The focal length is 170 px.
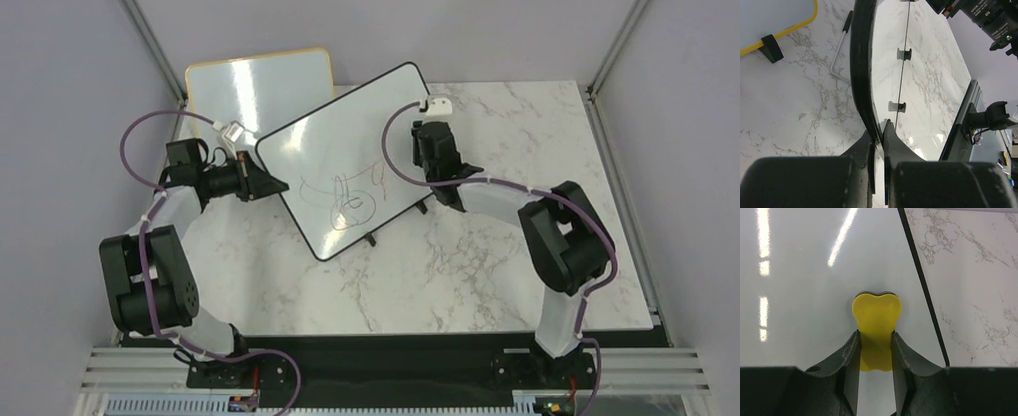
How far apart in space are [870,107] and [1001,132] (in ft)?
3.928

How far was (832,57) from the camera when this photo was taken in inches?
11.57

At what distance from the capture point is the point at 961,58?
2.535 ft

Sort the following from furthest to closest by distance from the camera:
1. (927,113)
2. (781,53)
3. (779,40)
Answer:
(927,113)
(779,40)
(781,53)

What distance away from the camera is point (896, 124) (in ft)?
1.209

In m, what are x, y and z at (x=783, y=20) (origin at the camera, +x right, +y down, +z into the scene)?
(-0.124, -0.107, 0.212)

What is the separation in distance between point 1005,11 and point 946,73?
34.9cm

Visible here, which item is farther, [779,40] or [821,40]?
[821,40]

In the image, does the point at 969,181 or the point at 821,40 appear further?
the point at 821,40

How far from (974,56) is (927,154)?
62.6cm

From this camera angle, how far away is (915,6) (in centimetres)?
55.1

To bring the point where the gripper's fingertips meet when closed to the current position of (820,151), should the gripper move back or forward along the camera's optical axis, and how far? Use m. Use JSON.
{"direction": "forward", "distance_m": 0.098}

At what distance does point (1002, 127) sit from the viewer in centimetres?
56.1

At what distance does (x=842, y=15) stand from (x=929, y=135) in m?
0.354

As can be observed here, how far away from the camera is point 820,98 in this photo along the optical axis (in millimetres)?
264

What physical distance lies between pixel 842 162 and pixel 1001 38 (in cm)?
37.0

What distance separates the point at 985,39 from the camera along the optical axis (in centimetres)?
75.4

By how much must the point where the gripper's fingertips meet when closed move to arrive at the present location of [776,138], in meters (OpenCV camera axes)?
(-0.131, 0.025, 0.063)

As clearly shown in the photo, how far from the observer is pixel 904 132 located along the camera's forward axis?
386 mm

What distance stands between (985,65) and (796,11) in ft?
2.820

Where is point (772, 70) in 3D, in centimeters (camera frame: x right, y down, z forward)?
(-14.5, -4.5, 22.4)

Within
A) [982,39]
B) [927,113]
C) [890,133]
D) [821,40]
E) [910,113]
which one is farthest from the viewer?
[982,39]

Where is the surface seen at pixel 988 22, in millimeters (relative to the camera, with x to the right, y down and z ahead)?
(188, -144, 294)

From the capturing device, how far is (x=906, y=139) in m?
0.389

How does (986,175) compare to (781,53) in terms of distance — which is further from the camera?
(781,53)

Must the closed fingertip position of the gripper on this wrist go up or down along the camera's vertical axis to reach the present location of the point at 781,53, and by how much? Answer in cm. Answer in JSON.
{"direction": "up", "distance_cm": 8.3}

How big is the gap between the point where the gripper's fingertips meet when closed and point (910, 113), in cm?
28.0
